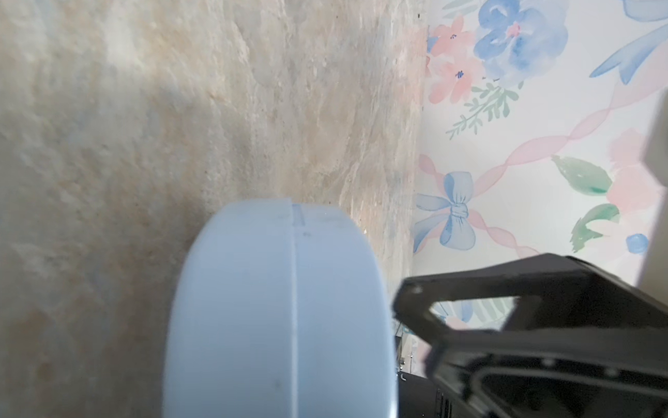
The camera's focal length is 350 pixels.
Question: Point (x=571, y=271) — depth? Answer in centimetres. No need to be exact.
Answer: 16 cm

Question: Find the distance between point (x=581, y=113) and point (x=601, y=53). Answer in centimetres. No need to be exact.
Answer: 9 cm

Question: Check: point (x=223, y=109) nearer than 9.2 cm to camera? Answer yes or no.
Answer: no

